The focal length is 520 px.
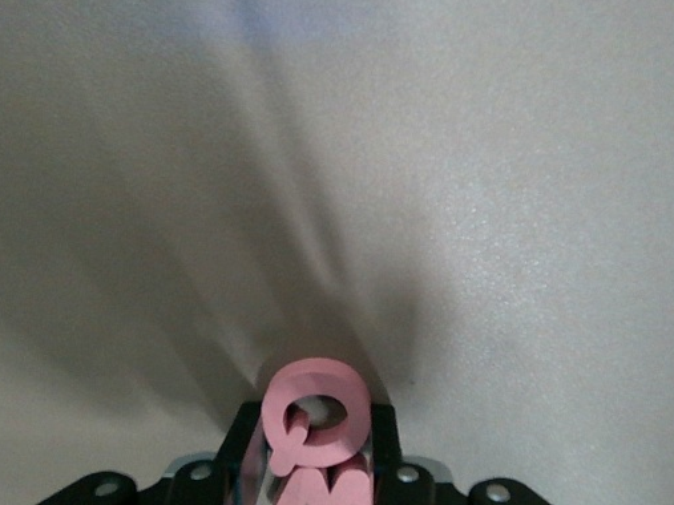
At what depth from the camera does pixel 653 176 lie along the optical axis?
0.132 meters

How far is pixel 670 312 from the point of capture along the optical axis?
143 millimetres

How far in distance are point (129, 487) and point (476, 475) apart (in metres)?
0.102

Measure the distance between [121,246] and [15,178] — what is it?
3.1cm

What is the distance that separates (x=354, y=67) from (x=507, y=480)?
0.337 feet

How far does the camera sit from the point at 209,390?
152 millimetres

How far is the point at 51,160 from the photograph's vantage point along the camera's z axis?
134 millimetres

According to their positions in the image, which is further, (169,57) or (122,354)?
(122,354)

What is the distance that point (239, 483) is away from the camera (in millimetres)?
126

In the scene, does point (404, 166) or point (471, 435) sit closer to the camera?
point (404, 166)

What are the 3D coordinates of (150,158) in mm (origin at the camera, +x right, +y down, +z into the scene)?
(-48, -24, 133)

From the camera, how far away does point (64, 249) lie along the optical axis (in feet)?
0.461

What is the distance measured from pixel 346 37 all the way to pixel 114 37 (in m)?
0.056

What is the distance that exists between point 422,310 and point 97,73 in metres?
0.104

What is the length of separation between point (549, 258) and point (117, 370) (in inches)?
4.99

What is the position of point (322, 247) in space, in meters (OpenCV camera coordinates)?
(-0.004, -0.001, 0.139)

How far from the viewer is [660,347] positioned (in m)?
0.147

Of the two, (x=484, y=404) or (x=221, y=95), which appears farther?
(x=484, y=404)

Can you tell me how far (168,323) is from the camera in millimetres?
146

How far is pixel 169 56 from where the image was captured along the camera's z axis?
0.126m

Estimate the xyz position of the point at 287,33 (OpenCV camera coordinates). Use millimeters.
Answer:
(-12, -53, 124)
